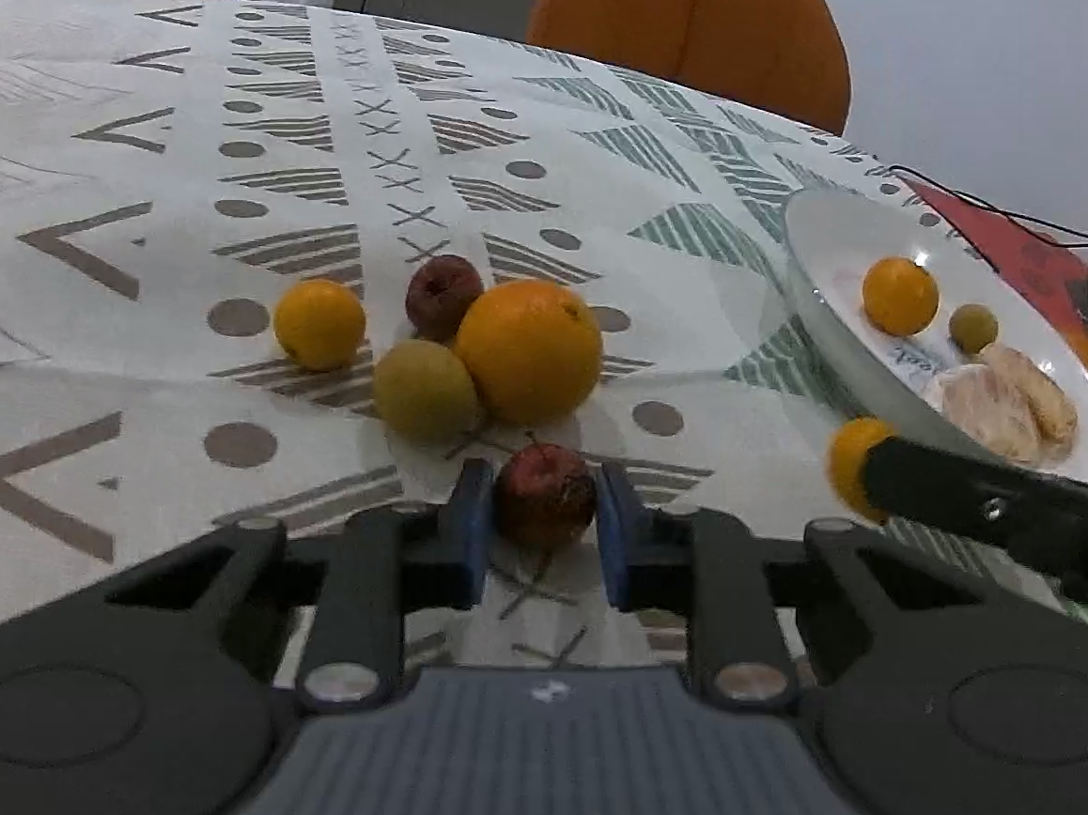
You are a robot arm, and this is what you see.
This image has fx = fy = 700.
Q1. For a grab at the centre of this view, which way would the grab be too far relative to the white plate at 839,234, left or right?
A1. left

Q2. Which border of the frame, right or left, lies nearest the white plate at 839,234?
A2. right

